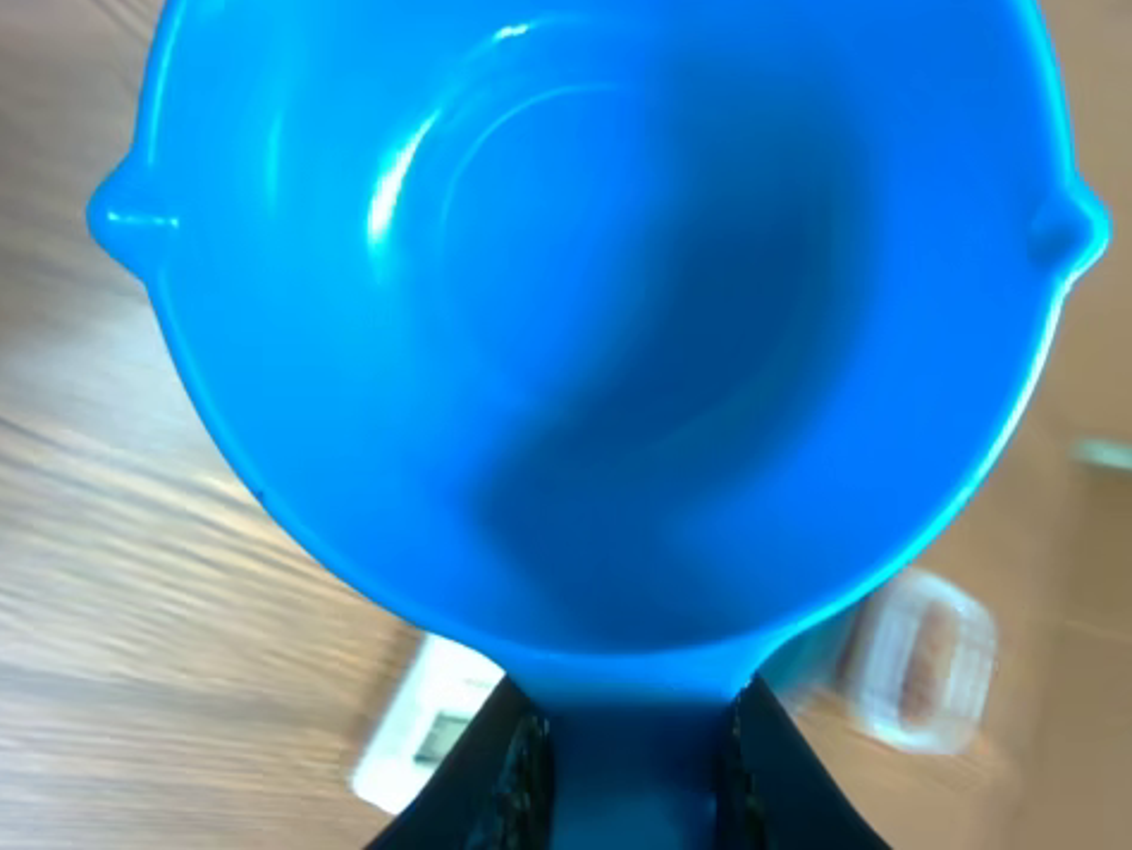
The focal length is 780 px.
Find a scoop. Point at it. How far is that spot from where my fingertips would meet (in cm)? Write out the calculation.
Where the fingertips would meet: pixel (640, 697), depth ≈ 9.5 cm
Scoop: pixel (610, 261), depth ≈ 11.7 cm
Ahead = object depth − fingertip depth = 11.7 − 9.5 = 2.2 cm
Right of the fingertips ≈ -0.5 cm
Down from the fingertips ≈ -5.8 cm
Straight-line distance = √(ahead² + right² + down²) = √(2.2² + (-0.5)² + (-5.8)²) = 6.2 cm
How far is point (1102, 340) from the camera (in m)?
0.71
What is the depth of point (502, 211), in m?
0.11
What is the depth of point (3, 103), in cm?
22.3
